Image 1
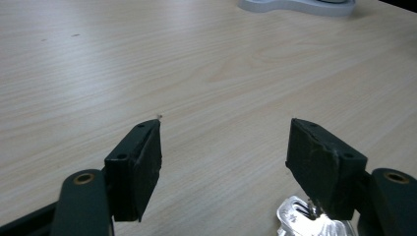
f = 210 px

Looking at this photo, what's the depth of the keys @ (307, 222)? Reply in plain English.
The range from the camera to the keys @ (307, 222) is 12.5cm.

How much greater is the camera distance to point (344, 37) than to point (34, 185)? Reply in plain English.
Along the optical axis, point (344, 37) lies beyond point (34, 185) by 22.1cm.

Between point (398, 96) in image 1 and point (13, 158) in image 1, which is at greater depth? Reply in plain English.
Between point (398, 96) in image 1 and point (13, 158) in image 1, the one lying at greater depth is point (398, 96) in image 1.

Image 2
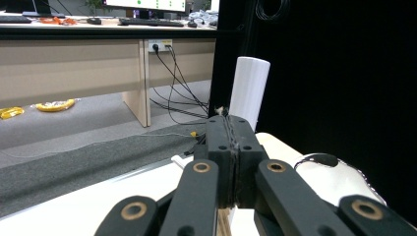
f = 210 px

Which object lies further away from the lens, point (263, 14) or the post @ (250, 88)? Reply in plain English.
Of the pair point (263, 14) and the post @ (250, 88), the one farther out is point (263, 14).

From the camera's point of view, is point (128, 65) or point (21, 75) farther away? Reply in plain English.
Given point (21, 75) and point (128, 65), the farther one from the lens is point (128, 65).

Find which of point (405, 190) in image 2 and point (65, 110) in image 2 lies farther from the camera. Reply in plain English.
Of point (405, 190) in image 2 and point (65, 110) in image 2, the one sitting further away is point (65, 110) in image 2.

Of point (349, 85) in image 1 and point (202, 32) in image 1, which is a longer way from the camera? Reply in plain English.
Between point (202, 32) in image 1 and point (349, 85) in image 1, the one that lies farther from the camera is point (202, 32) in image 1.

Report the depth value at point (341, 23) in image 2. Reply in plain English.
The distance from the camera to point (341, 23) in image 2 is 79.0cm.

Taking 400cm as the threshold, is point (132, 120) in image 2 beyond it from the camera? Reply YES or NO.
NO

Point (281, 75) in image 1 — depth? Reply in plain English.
The depth at point (281, 75) in image 1 is 24.2cm.

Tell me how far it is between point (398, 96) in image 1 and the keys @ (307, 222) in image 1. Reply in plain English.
A straight line from point (398, 96) in image 1 to the keys @ (307, 222) in image 1 would be 21.7cm long.

